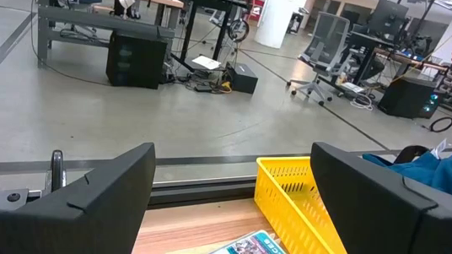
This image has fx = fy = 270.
In this image, how far are the gripper's fingertips from the garment @ x=449, y=174?
[A] 19.9 centimetres
[B] 196.2 centimetres
[C] 91.5 centimetres
[D] 42.6 centimetres
[D]
